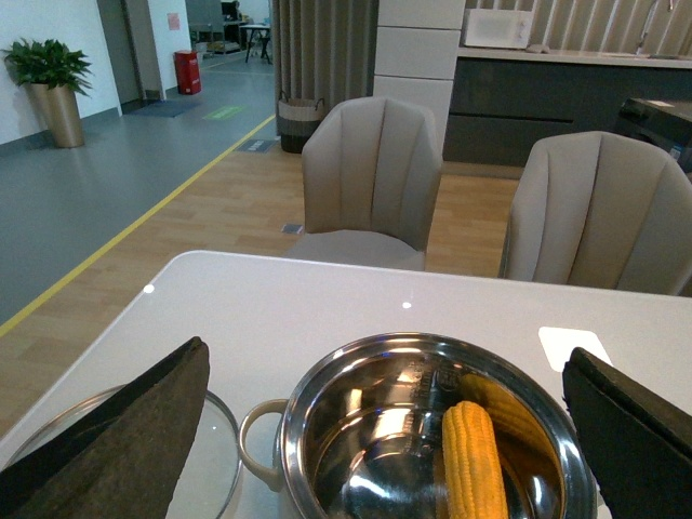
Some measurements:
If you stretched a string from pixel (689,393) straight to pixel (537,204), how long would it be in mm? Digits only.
611
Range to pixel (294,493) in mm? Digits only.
297
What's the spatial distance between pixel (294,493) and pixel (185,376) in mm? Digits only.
251
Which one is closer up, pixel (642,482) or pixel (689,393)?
pixel (642,482)
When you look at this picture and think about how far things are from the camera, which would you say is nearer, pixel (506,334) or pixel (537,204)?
pixel (506,334)
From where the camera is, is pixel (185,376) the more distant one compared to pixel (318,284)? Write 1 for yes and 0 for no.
0
